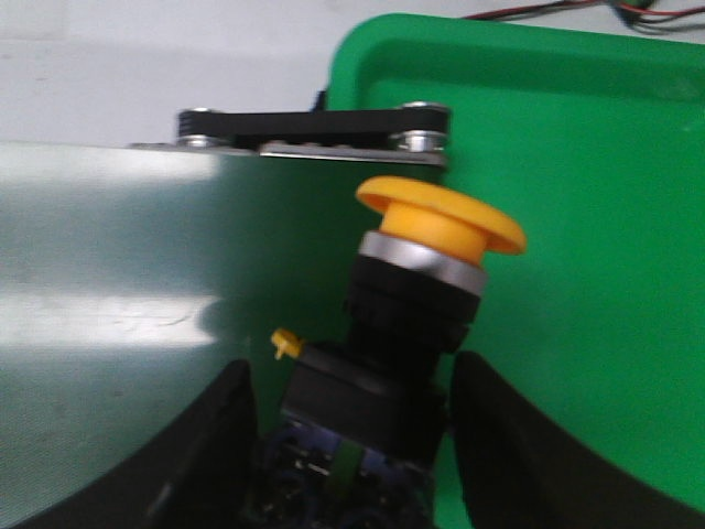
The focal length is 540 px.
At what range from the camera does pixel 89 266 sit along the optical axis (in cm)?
20.4

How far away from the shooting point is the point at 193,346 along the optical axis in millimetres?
208

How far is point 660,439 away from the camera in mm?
310

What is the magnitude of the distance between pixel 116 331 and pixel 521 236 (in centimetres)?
15.5

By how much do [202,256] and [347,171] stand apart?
0.224 ft

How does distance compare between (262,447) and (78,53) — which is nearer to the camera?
(262,447)

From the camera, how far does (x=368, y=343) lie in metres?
0.11

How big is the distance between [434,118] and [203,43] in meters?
0.14

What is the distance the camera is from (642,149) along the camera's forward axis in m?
0.33

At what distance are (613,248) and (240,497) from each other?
1.003 ft

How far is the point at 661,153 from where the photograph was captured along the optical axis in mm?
333

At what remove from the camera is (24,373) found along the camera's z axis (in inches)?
7.72

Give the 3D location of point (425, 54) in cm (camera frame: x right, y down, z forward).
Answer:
(4.1, -10.5, 29.2)

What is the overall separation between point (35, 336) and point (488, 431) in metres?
0.17

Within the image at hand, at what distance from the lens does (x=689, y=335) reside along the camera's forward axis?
320mm

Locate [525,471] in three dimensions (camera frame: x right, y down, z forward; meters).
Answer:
(0.027, 0.033, 0.082)

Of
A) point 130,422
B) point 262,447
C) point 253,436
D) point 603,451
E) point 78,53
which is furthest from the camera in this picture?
point 603,451

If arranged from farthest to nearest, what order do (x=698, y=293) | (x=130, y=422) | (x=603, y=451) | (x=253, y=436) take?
(x=698, y=293) > (x=603, y=451) > (x=130, y=422) > (x=253, y=436)

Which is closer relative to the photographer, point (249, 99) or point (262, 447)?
point (262, 447)

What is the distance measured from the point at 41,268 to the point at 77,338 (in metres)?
0.03

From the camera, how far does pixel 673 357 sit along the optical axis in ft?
1.04

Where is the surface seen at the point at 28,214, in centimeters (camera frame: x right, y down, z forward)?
(-11.9, -1.4, 20.3)

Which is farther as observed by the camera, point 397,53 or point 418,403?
point 397,53
